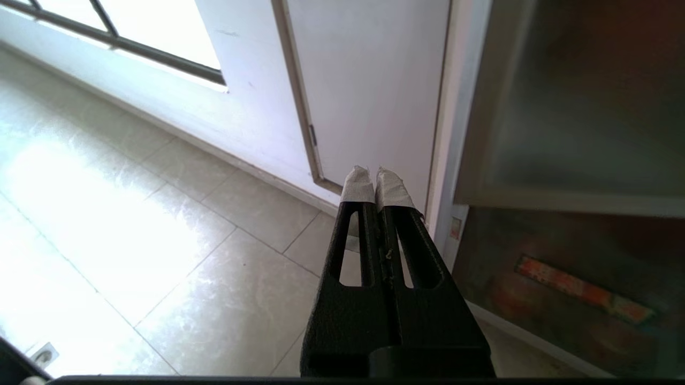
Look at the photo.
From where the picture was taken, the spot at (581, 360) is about 93 centimetres away.
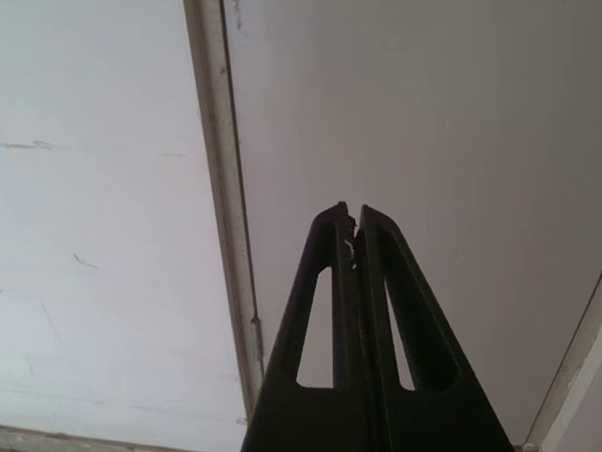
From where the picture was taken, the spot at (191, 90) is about 65 centimetres away.
